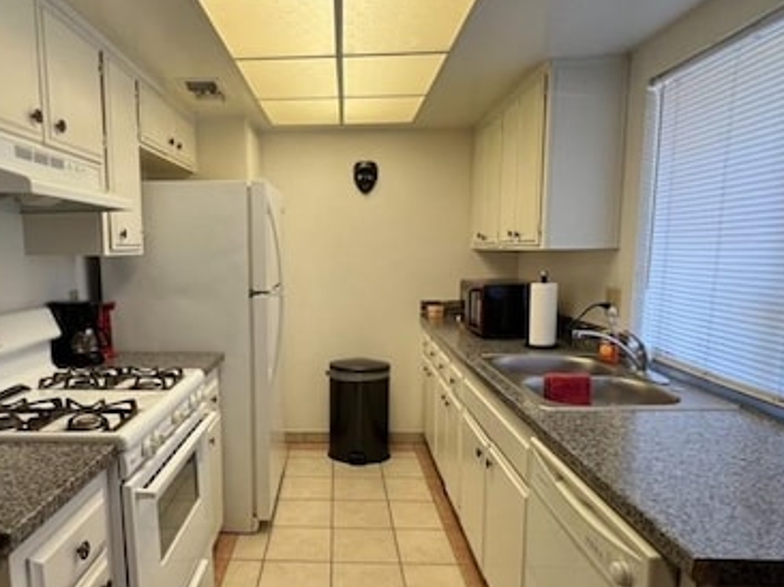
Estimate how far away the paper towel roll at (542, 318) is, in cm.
276.0
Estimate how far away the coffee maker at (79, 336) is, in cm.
243.8
